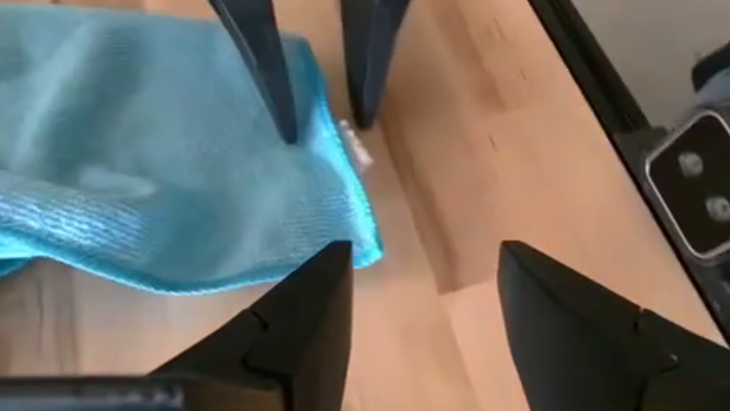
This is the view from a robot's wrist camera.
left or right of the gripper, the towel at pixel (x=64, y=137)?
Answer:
To line up with the towel at pixel (x=64, y=137), the gripper must shift left.
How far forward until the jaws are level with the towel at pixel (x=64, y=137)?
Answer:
The approach depth from the fingertips to the towel at pixel (x=64, y=137) is about 95 mm.
